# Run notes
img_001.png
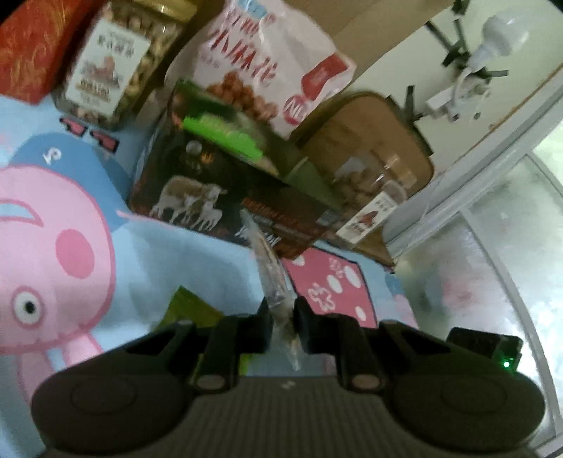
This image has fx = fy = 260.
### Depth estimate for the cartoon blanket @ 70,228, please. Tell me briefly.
5.0 inches, roughly.

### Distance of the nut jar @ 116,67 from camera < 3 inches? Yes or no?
no

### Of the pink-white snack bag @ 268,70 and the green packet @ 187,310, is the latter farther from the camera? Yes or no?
no

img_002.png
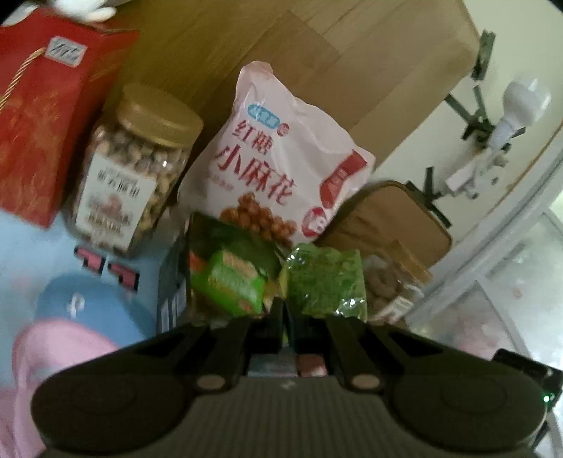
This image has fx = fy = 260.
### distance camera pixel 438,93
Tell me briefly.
12.1 inches.

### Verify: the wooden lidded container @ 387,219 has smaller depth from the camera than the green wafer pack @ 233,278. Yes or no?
no

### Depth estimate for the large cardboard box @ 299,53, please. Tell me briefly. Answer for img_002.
It's 9.6 inches away.

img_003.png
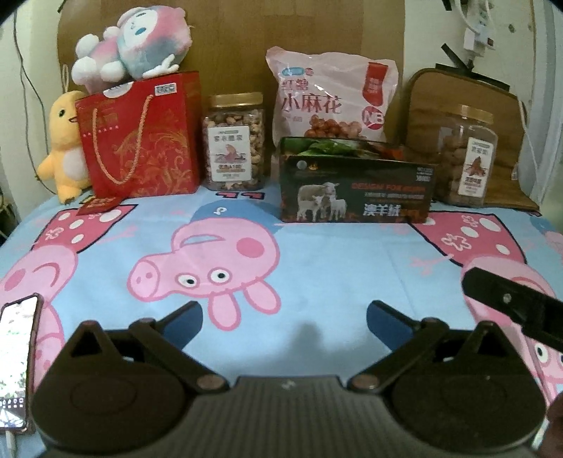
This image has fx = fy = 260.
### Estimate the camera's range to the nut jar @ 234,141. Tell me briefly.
Maybe 13.9 inches.

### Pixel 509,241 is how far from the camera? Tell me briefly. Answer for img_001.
Roughly 18.5 inches from the viewpoint.

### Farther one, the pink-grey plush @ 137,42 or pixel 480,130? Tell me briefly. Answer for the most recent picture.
It's pixel 480,130.

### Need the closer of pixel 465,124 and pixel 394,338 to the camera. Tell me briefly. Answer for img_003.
Pixel 394,338 is closest.

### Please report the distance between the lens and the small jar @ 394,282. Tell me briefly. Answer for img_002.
Depth: 13.6 inches.

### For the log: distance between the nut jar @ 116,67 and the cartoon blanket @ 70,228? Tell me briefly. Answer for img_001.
Roughly 6.0 inches in a straight line.

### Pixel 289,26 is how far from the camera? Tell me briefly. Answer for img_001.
Estimated at 9.3 inches.

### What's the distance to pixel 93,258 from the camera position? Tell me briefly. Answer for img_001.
Roughly 5.2 inches from the viewpoint.

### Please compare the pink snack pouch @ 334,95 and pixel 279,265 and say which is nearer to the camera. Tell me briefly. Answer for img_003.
The nearer one is pixel 279,265.

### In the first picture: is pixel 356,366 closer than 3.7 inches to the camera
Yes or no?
yes

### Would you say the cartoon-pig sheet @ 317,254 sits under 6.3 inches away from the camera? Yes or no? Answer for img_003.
no

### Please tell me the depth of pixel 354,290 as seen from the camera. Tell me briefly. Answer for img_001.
Maybe 14.7 inches.

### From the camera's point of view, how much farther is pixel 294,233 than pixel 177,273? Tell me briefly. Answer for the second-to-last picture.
My estimate is 4.7 inches.

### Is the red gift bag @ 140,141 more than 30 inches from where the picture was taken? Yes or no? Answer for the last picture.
no

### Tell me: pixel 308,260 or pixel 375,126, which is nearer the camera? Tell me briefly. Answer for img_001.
Pixel 308,260 is closer.

